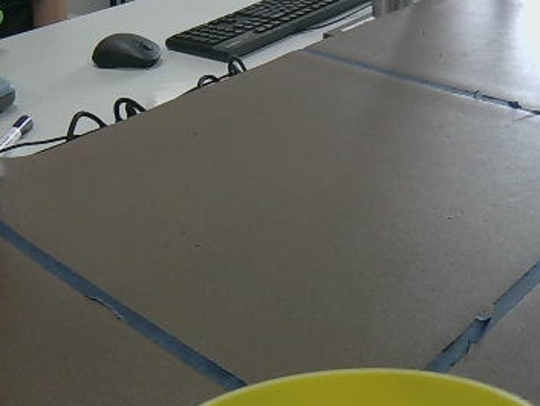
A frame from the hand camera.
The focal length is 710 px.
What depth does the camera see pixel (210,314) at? Estimated at 41.3 centimeters.
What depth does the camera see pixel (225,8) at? Estimated at 133.6 centimeters.
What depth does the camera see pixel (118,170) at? Estimated at 58.5 centimeters.
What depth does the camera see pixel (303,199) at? Estimated at 51.9 centimeters.
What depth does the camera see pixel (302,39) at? Estimated at 116.5 centimeters.
